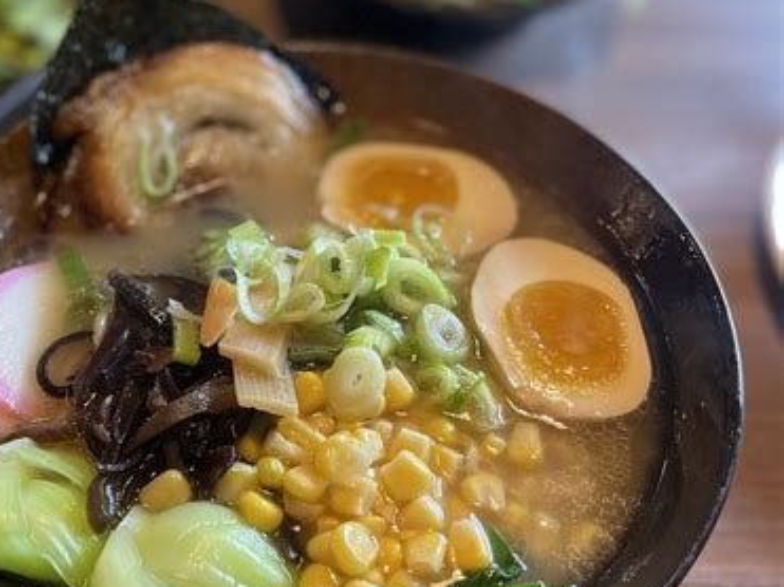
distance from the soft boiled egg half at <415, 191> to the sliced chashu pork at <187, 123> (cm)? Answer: 6.5 cm
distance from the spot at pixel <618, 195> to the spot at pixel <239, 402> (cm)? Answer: 11.7 cm
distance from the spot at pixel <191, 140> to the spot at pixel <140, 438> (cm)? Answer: 10.9 cm
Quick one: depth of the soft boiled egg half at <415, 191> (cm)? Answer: 44.6 cm
